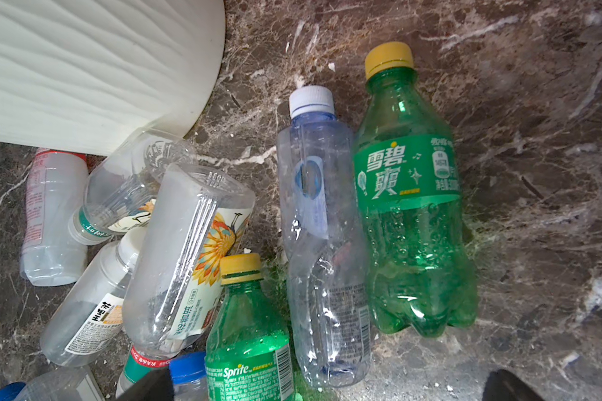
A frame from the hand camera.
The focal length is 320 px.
On which side should I place a label so it sits over the green bottle @ (413, 207), left or right?
1: right
2: left
1
Which way does the green bottle @ (413, 207) travel if it's shoved inward, toward the photo's middle, left or right?
1: right
2: left
2
